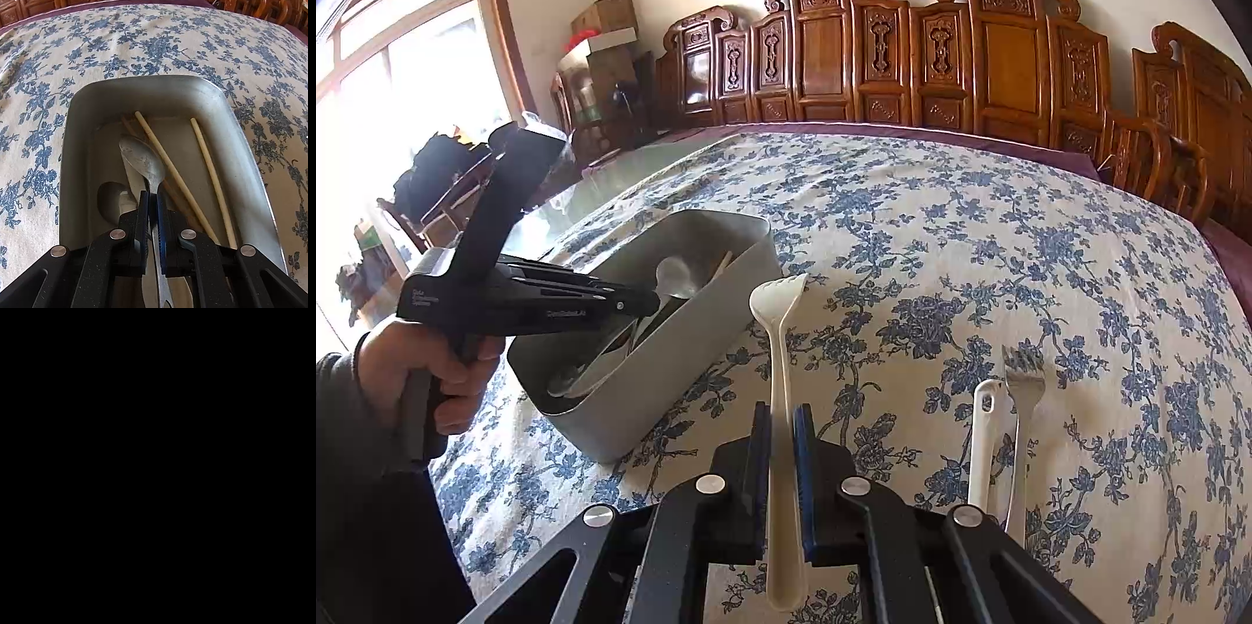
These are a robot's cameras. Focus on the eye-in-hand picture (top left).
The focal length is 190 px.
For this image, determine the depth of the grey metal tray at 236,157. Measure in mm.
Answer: About 133mm
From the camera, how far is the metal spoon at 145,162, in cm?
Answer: About 14.4cm
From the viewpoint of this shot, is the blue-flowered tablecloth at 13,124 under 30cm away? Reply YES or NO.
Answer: YES
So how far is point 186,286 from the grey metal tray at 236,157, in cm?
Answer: About 10.0cm
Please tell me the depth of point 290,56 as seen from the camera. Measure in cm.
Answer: About 32.7cm
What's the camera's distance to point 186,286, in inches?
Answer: About 4.2in
